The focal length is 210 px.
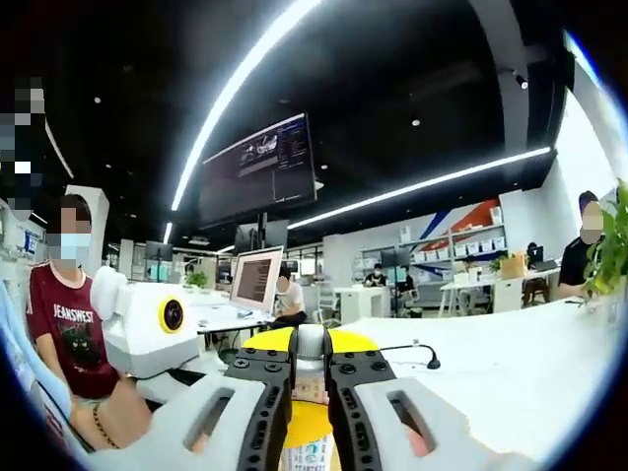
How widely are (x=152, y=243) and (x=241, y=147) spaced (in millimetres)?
3653

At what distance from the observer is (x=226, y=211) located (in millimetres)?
804

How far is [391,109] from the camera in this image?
2.100 m

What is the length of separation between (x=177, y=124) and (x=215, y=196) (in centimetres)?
207.4

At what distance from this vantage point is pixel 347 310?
11.049ft

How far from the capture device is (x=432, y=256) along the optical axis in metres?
4.452

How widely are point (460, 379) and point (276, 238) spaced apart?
1.924m

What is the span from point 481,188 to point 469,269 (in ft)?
8.727

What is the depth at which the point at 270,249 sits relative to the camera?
2.462 ft

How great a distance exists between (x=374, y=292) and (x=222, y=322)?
3.460 m

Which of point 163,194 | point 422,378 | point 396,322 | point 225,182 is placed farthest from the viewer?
point 163,194

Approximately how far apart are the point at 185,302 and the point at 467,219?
537.0 centimetres

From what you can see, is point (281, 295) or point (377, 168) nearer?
point (281, 295)

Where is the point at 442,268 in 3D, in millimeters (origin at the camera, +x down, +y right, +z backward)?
(788, 3057, -4254)

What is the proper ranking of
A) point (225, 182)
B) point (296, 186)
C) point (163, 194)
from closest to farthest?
1. point (296, 186)
2. point (225, 182)
3. point (163, 194)

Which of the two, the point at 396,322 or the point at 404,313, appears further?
the point at 404,313

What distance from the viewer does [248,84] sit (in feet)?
5.675

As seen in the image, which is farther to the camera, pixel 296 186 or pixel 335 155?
pixel 335 155

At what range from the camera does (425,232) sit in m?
4.755

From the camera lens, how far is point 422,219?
4.883 meters

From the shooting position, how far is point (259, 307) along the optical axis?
2.189ft

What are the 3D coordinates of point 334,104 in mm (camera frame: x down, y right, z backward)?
(-1539, 247, -2102)

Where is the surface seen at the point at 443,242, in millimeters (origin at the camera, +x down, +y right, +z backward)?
(180, 3126, -4351)
